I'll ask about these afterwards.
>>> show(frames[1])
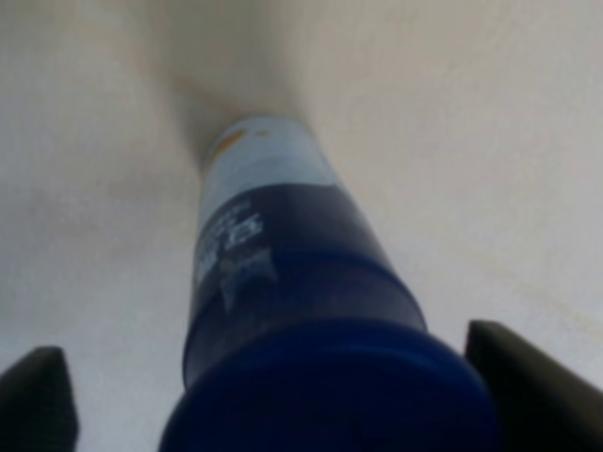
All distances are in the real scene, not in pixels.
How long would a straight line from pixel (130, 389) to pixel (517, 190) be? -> 203mm.
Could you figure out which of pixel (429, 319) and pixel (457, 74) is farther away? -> Pixel (429, 319).
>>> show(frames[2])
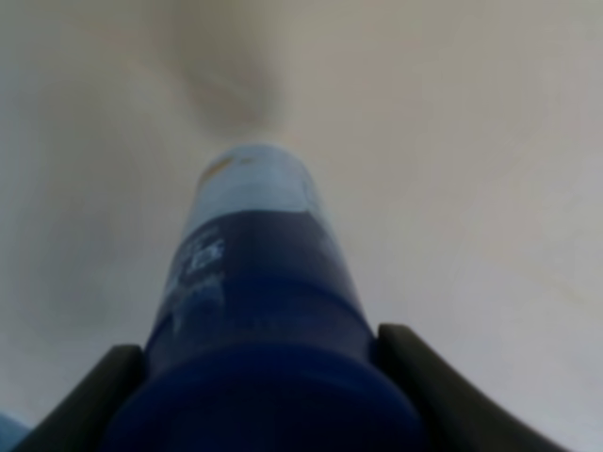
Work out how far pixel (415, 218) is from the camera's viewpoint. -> 327mm.
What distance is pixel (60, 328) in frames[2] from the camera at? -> 349mm.
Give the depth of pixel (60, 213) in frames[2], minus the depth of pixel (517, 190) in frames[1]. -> 64mm.
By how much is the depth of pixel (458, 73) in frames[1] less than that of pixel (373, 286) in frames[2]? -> 94mm.
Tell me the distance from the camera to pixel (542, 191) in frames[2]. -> 322mm.
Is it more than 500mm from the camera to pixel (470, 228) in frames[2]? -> No.
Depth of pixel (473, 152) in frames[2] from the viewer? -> 318mm.
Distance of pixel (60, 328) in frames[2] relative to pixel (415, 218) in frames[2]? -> 220mm.
